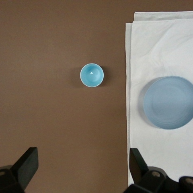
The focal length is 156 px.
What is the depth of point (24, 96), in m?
0.60
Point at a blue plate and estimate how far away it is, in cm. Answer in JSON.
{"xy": [171, 102], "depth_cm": 56.7}
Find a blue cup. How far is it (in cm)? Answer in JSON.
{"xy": [92, 75], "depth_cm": 57.0}
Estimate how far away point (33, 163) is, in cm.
14.2
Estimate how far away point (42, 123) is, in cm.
60.9
